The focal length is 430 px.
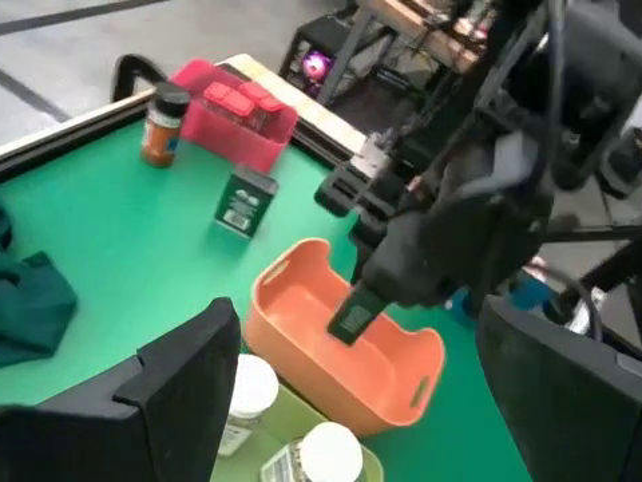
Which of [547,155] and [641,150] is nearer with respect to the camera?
[547,155]

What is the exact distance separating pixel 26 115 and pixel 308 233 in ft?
5.418

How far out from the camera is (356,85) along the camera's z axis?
112.75 inches

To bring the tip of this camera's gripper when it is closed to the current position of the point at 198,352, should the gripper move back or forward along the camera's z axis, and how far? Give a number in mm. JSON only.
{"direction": "back", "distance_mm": 33}

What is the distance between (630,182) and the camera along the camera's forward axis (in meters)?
3.655

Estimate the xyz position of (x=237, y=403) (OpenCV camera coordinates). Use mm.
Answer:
(-61, 118, 312)

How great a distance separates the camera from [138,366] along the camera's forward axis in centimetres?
6.9

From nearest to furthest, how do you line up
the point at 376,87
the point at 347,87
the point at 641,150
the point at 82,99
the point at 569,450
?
the point at 569,450 → the point at 82,99 → the point at 347,87 → the point at 376,87 → the point at 641,150

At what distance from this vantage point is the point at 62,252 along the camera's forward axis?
450 millimetres

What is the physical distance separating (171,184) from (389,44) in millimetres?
3107

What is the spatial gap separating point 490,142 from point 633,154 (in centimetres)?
428.9

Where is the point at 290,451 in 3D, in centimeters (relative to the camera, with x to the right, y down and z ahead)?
(-2.4, 16.5, 33.6)

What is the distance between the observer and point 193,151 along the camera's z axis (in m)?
0.647

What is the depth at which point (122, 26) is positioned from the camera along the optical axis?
8.020 ft

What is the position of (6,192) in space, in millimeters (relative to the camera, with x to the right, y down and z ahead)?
(-345, -53, 467)

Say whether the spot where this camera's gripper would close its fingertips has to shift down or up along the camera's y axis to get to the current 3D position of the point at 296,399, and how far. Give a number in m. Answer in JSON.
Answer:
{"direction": "down", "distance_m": 0.124}

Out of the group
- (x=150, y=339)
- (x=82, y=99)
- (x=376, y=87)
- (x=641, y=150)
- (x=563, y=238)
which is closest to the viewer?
(x=150, y=339)

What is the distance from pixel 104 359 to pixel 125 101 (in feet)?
1.331

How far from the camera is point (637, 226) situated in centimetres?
63.7

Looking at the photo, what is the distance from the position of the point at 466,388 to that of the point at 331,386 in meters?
0.256

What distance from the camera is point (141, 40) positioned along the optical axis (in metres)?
2.423

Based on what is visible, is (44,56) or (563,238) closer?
(563,238)

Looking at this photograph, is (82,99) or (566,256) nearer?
(82,99)

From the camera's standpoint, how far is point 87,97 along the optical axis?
1.941 meters

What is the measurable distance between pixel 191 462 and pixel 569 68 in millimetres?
262

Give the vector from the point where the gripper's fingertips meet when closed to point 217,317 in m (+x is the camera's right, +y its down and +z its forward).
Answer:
(-0.031, -0.004, -0.017)

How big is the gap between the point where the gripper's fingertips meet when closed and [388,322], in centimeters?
42.8
